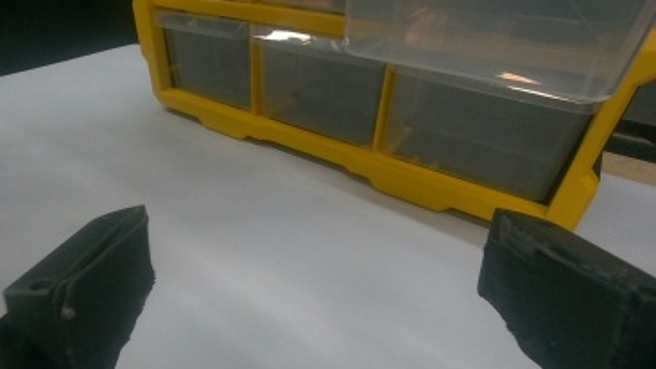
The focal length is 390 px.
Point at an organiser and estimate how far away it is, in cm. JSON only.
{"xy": [470, 145], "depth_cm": 26.0}
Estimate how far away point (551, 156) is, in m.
0.234
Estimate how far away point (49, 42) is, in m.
0.568
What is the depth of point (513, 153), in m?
0.246
